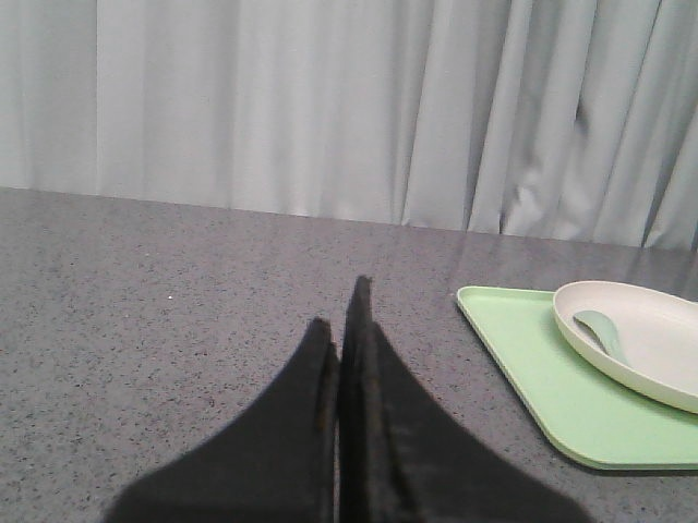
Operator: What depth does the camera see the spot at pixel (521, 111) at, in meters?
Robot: approximately 0.798 m
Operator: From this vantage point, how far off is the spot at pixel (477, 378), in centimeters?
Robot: approximately 46.7 cm
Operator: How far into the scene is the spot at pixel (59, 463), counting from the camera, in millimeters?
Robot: approximately 320 mm
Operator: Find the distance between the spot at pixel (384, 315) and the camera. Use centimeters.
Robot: approximately 54.8 cm
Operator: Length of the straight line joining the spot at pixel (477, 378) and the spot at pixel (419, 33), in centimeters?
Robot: approximately 47.8 cm
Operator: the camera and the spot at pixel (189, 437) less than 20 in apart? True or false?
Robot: true
